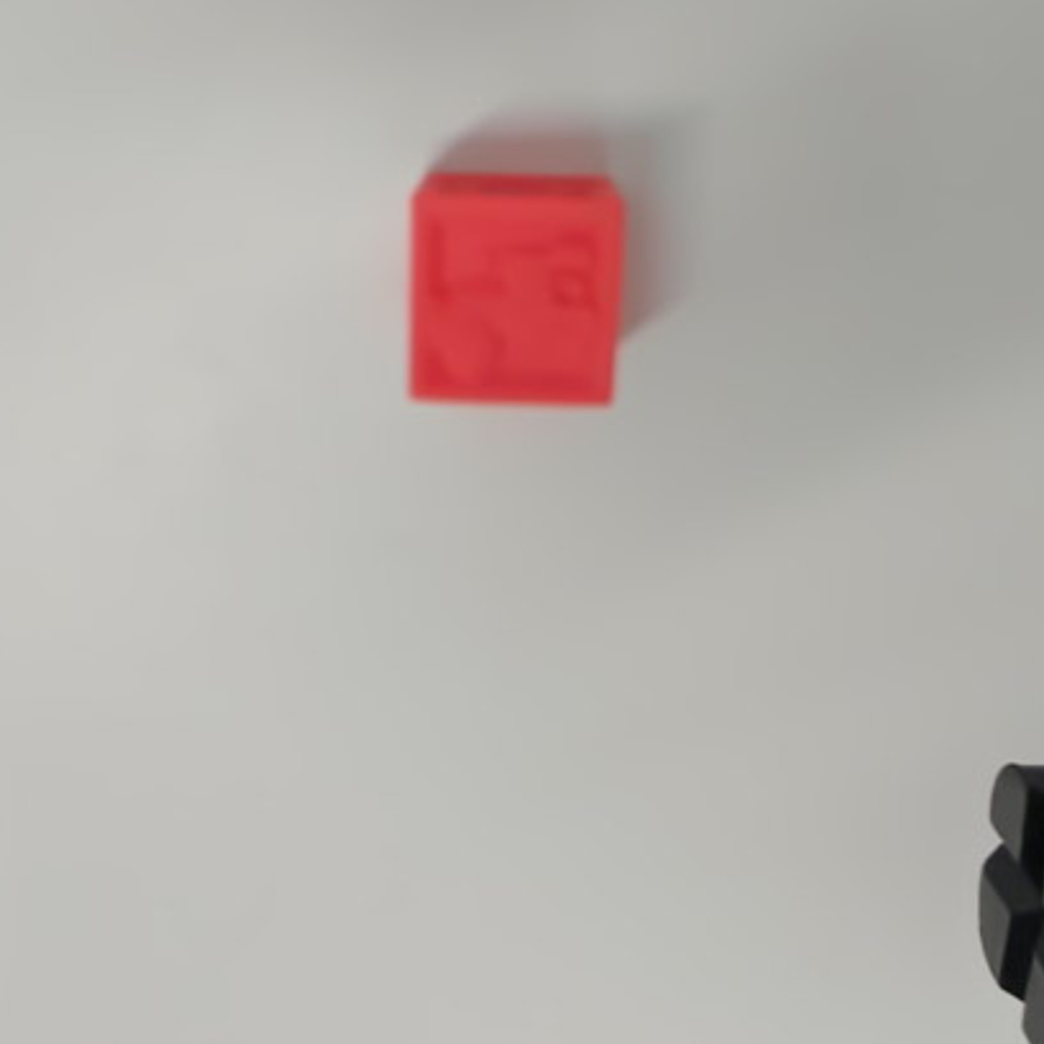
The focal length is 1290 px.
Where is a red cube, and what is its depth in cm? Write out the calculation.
Location: (518, 254)
Endpoints: (413, 289), (620, 289)
Size in the image = 620 - 413 = 207 px
Physical size ≈ 5.3 cm
Depth = focal length × physical size / size in the image = 1290 × 5.3 / 207 = 33.0 cm
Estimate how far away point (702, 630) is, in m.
0.413
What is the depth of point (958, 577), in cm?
40.6
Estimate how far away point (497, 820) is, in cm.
43.5
